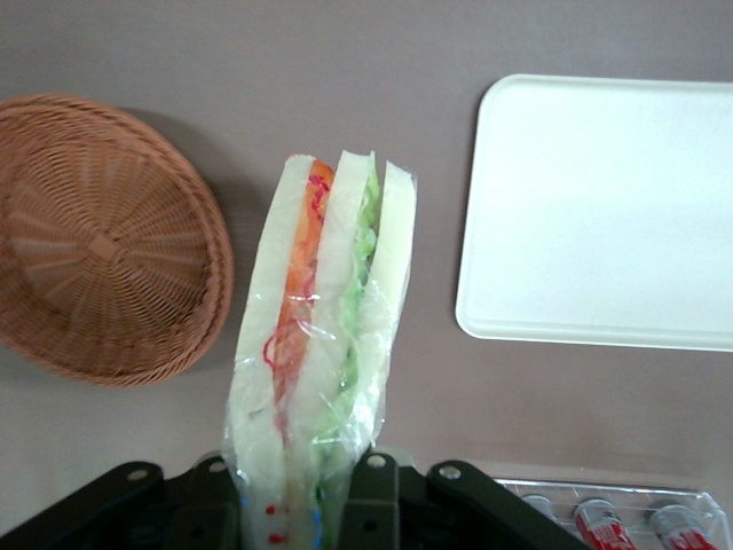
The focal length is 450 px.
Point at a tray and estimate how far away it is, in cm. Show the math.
Pixel: (606, 206)
Edge pixels: (593, 343), (604, 79)
Size in the image = sqrt((604 - 593)^2 + (343 - 79)^2) = 264 px
True size: about 27.2 cm
Distance from the camera = focal length * true size / size in the image = 450 * 27.2 / 264 = 46.4 cm
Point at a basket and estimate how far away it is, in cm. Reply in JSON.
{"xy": [99, 236], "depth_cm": 45.9}
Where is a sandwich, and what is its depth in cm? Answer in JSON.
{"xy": [323, 344], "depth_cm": 12.7}
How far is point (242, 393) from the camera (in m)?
0.123
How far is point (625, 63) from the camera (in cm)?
39.6
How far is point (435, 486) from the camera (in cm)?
10.7
